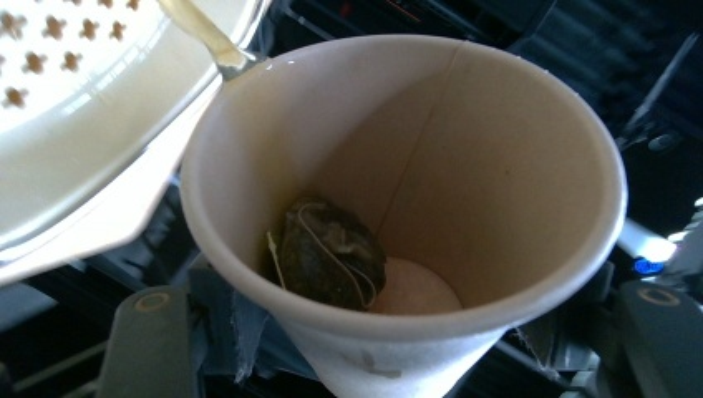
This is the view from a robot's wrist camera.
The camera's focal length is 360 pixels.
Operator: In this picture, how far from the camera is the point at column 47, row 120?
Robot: Approx. 24.2 centimeters
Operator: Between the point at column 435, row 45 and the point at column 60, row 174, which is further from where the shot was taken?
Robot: The point at column 60, row 174
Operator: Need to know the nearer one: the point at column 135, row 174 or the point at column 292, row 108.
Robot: The point at column 292, row 108
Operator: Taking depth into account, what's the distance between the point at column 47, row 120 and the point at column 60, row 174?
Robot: Approx. 5.6 centimeters
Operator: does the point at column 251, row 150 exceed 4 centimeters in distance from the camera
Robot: Yes
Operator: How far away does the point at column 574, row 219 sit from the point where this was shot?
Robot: Approx. 6.7 centimeters
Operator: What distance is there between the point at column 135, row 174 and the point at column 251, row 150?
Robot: Approx. 36.1 centimeters
